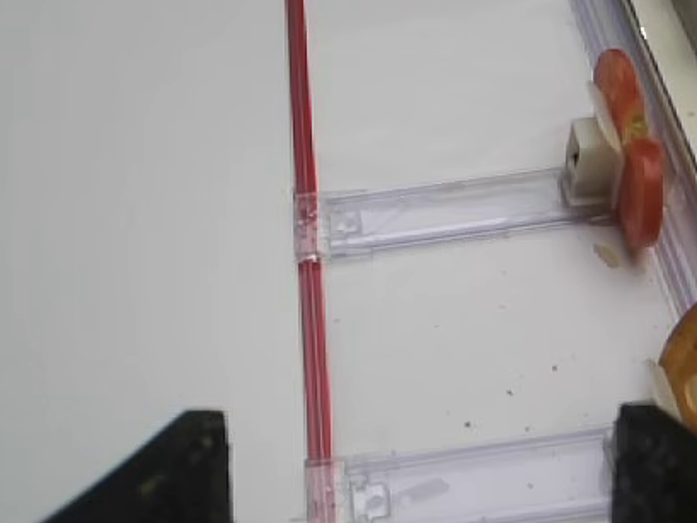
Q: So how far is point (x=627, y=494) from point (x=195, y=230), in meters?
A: 0.334
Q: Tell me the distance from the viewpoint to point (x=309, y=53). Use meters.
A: 0.483
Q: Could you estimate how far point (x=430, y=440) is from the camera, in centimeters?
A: 34.2
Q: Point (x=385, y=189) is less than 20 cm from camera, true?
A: nope
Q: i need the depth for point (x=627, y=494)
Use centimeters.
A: 10.8
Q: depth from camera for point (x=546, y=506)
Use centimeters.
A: 32.1
